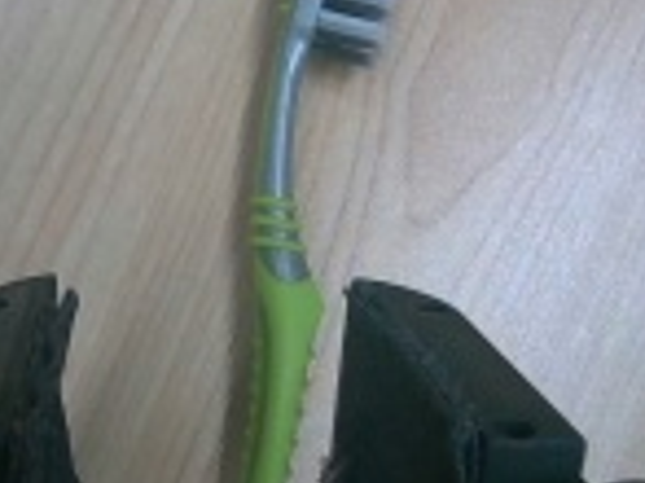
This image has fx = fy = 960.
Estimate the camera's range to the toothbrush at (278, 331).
About 15.4cm from the camera.

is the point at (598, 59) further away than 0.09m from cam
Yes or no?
yes

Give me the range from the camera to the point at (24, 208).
15.8cm or so.

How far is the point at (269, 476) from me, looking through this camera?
About 15.1cm.

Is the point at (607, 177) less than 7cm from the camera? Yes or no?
no

